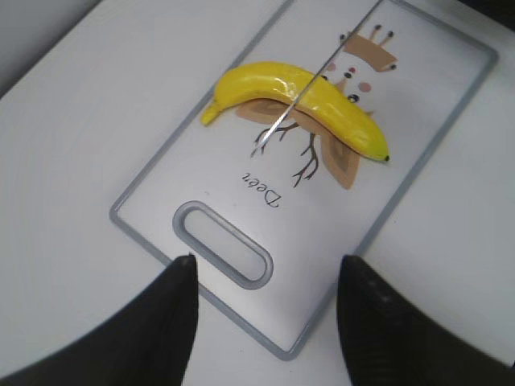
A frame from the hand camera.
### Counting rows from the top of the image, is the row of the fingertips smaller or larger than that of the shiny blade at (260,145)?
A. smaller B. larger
B

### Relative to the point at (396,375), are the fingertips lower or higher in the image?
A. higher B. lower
A

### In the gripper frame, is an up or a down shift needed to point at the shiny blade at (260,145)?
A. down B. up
A

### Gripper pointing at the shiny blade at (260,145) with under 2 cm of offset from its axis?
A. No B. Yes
A

